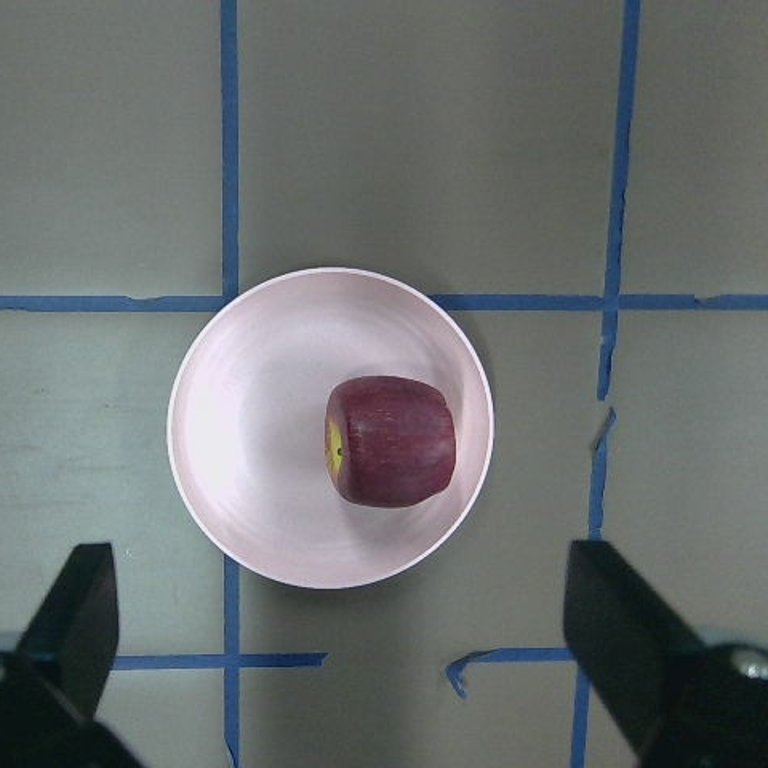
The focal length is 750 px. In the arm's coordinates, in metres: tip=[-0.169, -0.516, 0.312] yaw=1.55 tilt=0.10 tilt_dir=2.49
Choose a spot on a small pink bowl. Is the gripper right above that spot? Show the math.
Small pink bowl: at (260, 375)
Where the gripper would land: (287, 380)
Offset right in the image ≈ -0.017 m
Offset up in the image ≈ 0.005 m
Image right, in the arm's axes = (cos(yaw), sin(yaw)) = (cos(1.55), sin(1.55)) = (0.021, 1.000)
Image up, in the arm's axes = (-sin(yaw), cos(yaw)) = (-1.000, 0.021)
Move = offset right * image right + offset up * image up = -0.017 * (0.021, 1.000) + 0.005 * (-1.000, 0.021) = (-0.005, -0.017) m
Target = tip + move = (-0.169, -0.516) + (-0.005, -0.017) = (-0.174, -0.533) m
Length of the move = sqrt((-0.005)^2 + (-0.017)^2) = 0.018 m
Lined up (within 0.02 m)? 0.018 < 0.02, so yes
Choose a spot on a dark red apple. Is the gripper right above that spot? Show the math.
Dark red apple: at (391, 440)
Where the gripper would land: (287, 380)
Offset right in the image ≈ 0.051 m
Offset up in the image ≈ -0.023 m
Image right, in the arm's axes = (cos(yaw), sin(yaw)) = (cos(1.55), sin(1.55)) = (0.021, 1.000)
Image up, in the arm's axes = (-sin(yaw), cos(yaw)) = (-1.000, 0.021)
Move = offset right * image right + offset up * image up = 0.051 * (0.021, 1.000) + (-0.023) * (-1.000, 0.021) = (0.024, 0.051) m
Target = tip + move = (-0.169, -0.516) + (0.024, 0.051) = (-0.145, -0.465) m
Length of the move = sqrt(0.024^2 + 0.051^2) = 0.056 m
Lined up (within 0.02 m)? 0.056 >= 0.02, so no
